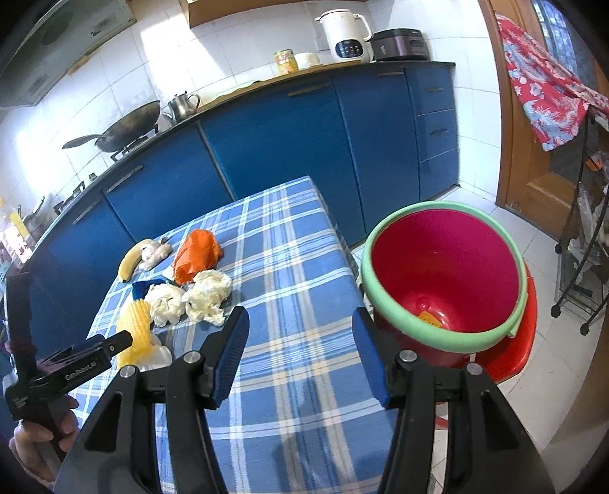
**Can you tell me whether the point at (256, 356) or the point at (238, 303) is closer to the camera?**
the point at (256, 356)

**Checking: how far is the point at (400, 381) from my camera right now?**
6.7 centimetres

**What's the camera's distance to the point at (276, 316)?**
24.8 centimetres

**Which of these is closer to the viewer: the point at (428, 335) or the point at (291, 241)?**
the point at (428, 335)

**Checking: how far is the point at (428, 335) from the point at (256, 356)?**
17.2 centimetres

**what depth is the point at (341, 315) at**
22.5 centimetres

